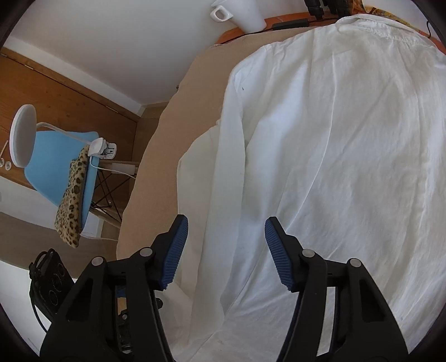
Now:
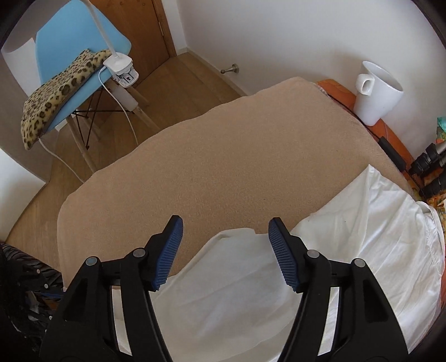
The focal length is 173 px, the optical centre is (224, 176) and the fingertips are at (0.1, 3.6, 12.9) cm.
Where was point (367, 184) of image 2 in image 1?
[269, 56]
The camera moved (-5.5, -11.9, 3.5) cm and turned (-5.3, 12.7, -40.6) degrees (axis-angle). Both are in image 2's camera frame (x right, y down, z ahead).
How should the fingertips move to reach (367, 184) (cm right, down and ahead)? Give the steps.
In image 1: (269, 56)
Lens distortion: too large to triangulate
Estimated depth ≈ 15.0 cm
Right of the camera ≈ 16.9 cm
Down from the camera ≈ 1.0 cm
From the fingertips = (right, down, depth) − fingertips = (16.9, 1.0, 15.0) − (0.1, 3.6, 12.9) = (16.8, -2.6, 2.1) cm
Between the fingers? no
